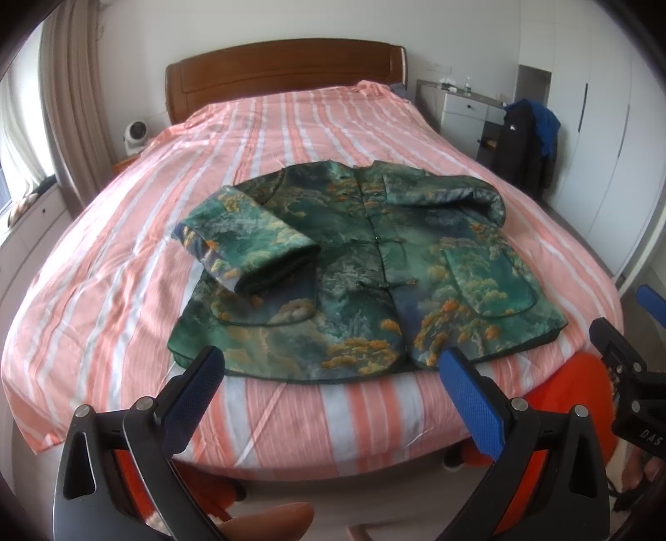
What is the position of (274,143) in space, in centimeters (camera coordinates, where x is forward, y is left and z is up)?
(97.6, 23.2, 56.0)

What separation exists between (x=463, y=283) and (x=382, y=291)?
0.13 meters

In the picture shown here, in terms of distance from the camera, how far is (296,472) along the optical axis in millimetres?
251

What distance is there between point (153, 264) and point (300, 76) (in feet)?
6.07

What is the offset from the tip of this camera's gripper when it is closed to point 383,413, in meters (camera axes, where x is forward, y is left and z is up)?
(0.127, -0.061, -0.119)

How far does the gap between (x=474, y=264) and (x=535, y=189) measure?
192.4cm

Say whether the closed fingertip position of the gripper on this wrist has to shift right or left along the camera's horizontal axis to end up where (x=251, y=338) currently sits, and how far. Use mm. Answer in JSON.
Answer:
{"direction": "left", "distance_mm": 94}

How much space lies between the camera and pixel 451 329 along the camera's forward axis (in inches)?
11.76

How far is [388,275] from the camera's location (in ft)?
1.22

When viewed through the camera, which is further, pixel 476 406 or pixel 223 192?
pixel 223 192

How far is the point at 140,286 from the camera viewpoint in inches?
15.03

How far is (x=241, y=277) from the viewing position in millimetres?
330

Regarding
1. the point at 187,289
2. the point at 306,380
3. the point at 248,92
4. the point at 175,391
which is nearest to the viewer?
the point at 175,391

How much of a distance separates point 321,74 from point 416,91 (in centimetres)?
92.0

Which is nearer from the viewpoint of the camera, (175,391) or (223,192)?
(175,391)

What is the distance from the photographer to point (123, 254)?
0.45 meters

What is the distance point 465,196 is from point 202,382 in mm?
560

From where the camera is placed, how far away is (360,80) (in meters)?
1.61

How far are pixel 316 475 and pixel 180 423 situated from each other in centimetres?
29.9

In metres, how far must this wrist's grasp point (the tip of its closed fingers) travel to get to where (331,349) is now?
0.17

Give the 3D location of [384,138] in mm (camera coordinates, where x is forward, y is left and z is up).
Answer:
(1059, -256, 636)

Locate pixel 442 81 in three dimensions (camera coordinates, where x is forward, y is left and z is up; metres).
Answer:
(1.705, -1.040, 1.786)

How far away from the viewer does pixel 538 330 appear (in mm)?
280

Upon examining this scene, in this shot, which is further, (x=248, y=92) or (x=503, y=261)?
(x=248, y=92)

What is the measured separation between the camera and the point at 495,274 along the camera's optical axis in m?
0.35

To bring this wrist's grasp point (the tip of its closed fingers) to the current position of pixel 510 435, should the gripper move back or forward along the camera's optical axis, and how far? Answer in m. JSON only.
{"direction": "back", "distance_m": 0.079}

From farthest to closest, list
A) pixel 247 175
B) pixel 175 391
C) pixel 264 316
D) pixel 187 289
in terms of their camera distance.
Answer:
pixel 247 175, pixel 187 289, pixel 264 316, pixel 175 391
